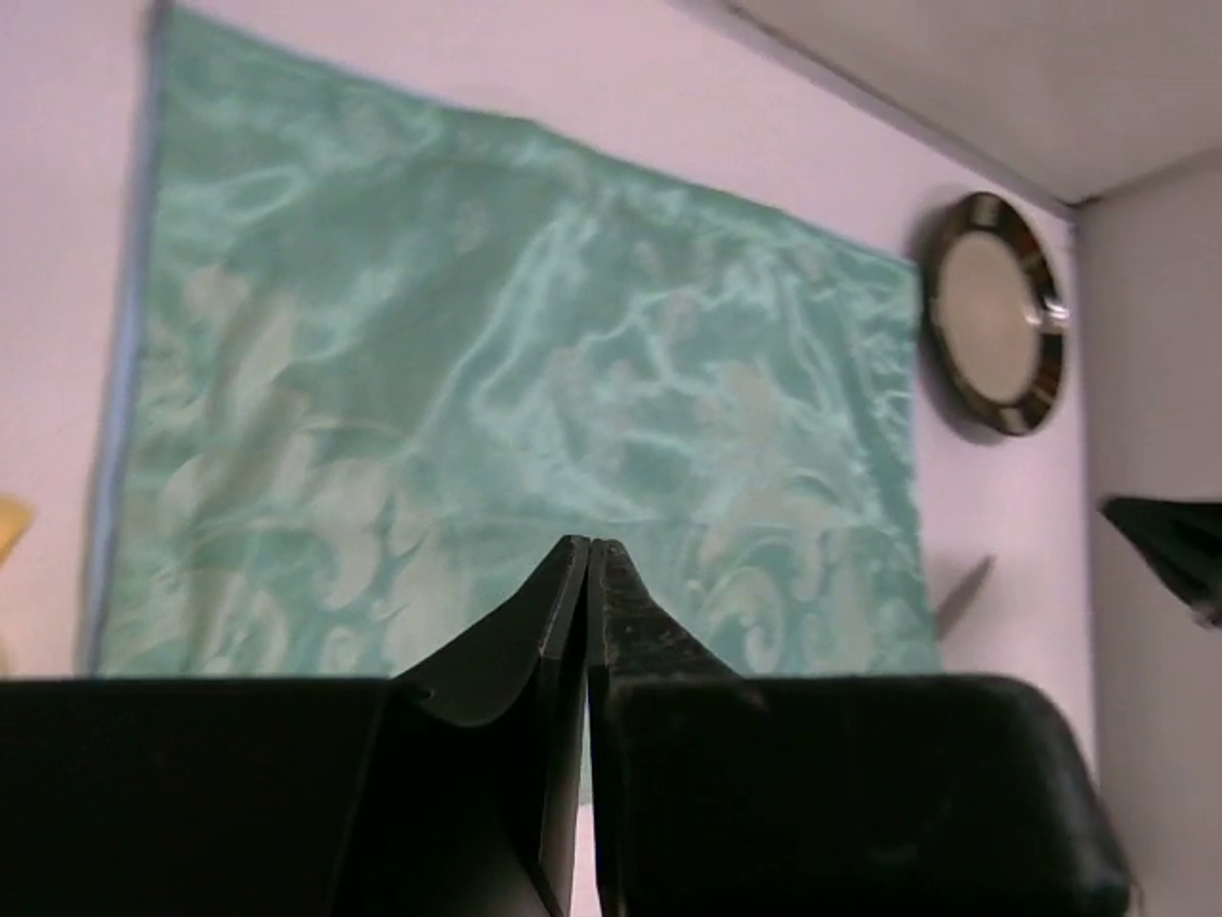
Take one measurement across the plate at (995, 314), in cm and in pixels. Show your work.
Physical size ≈ 21.7 cm
Edge pixels: (955, 206), (1035, 429)
Apparent size = √((1035 − 955)² + (429 − 206)²) = 237 px
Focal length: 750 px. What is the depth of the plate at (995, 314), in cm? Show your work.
Depth = focal length × physical size / apparent size = 750 × 21.7 / 237 = 68.7 cm
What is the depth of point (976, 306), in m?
0.677
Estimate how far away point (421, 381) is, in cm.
37.8
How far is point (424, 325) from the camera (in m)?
0.381
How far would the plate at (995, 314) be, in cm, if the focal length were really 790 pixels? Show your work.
Depth = focal length × physical size / apparent size = 790 × 21.7 / 237 = 72.3 cm
